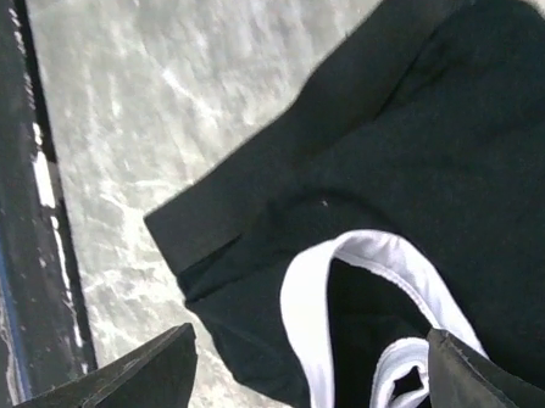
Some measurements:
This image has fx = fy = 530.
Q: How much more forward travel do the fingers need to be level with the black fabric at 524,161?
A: About 49 mm.
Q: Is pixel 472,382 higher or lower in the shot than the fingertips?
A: Lower.
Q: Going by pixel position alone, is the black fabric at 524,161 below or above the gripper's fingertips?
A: Above.
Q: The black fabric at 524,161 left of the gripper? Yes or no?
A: No.
